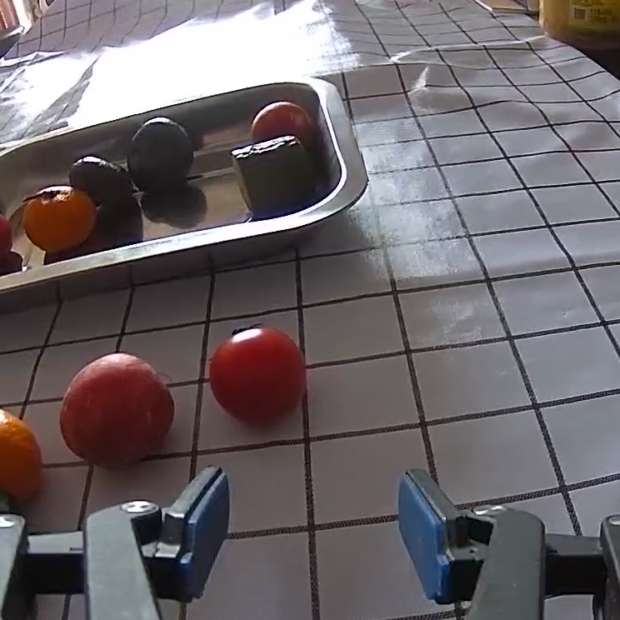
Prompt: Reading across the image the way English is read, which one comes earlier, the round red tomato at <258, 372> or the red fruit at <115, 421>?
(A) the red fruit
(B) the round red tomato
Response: (A) the red fruit

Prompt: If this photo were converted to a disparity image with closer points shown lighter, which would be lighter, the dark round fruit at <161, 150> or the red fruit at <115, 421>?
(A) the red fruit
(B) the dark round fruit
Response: (A) the red fruit

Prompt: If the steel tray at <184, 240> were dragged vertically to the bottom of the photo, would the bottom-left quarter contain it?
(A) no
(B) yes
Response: (B) yes

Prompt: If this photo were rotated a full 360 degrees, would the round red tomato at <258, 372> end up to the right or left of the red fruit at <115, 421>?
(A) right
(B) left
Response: (A) right

